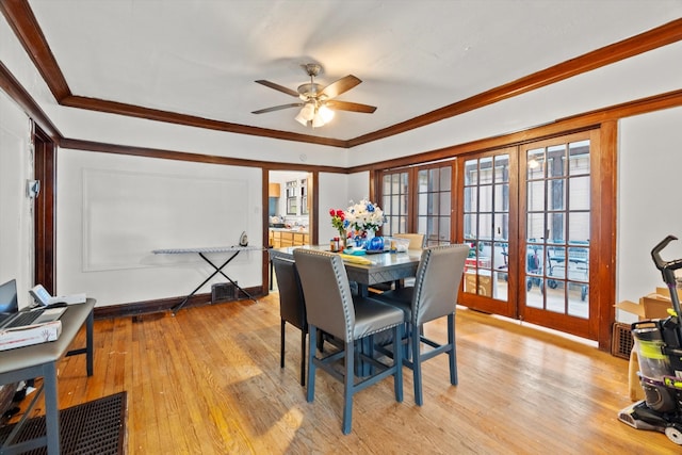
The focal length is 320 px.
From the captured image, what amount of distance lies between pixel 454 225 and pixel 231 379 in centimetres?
302

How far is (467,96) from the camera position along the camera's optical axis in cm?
354

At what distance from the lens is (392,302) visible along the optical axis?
7.75 ft

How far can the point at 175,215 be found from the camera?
4180 millimetres

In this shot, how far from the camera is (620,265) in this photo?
2.65m

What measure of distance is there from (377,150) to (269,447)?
167 inches

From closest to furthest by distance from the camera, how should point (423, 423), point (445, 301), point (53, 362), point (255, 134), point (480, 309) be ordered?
point (53, 362) < point (423, 423) < point (445, 301) < point (480, 309) < point (255, 134)

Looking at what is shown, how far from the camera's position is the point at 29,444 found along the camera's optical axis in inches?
58.0

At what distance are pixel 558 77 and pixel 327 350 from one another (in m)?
3.23

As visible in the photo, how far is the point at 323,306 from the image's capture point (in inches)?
75.9

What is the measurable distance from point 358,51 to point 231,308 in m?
3.36

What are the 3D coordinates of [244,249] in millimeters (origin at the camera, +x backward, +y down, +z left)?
(-4266, 297, 1279)

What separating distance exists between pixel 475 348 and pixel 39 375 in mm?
2945

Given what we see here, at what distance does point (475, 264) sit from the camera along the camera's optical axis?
3873 millimetres

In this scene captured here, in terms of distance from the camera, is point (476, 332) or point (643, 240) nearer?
point (643, 240)

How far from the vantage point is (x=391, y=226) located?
5.12 meters

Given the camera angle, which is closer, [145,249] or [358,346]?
[358,346]

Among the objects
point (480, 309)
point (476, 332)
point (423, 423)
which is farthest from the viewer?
point (480, 309)

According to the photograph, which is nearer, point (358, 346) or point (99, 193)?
point (358, 346)

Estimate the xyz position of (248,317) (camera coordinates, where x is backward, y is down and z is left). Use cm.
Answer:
(-384, 107, 110)

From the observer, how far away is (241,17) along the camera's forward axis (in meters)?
2.12

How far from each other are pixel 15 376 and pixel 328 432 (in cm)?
149

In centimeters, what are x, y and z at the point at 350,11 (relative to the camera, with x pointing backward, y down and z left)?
(-206, -139, -6)
